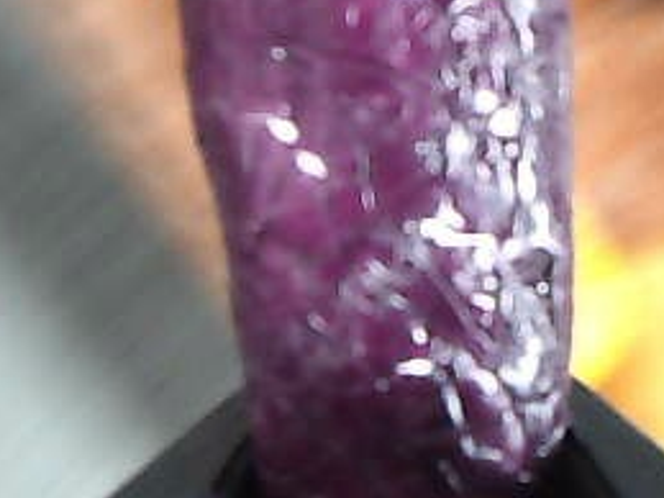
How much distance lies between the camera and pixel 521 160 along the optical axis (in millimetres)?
94

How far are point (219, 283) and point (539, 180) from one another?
0.293 m

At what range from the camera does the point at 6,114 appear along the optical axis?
0.360 m

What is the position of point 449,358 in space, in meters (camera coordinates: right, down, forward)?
(0.010, 0.009, 0.097)

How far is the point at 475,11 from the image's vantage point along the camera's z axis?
90mm

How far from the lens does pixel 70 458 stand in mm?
339

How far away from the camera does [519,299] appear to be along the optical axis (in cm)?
9.7

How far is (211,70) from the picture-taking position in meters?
0.094

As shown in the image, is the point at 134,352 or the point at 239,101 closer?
the point at 239,101

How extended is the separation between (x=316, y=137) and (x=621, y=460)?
41mm

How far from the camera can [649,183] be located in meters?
0.358

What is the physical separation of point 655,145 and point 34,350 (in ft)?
0.641

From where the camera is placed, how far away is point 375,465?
3.94 inches

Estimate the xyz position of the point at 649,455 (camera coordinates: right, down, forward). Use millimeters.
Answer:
(29, 19, 107)

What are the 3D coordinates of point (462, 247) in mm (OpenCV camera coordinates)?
(11, 0, 94)

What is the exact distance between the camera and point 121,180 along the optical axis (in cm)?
37.5

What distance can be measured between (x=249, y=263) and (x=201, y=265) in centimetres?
28.7

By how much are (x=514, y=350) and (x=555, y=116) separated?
0.020 metres

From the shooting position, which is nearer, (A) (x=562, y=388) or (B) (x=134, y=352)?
(A) (x=562, y=388)

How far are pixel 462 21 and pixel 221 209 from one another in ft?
0.084
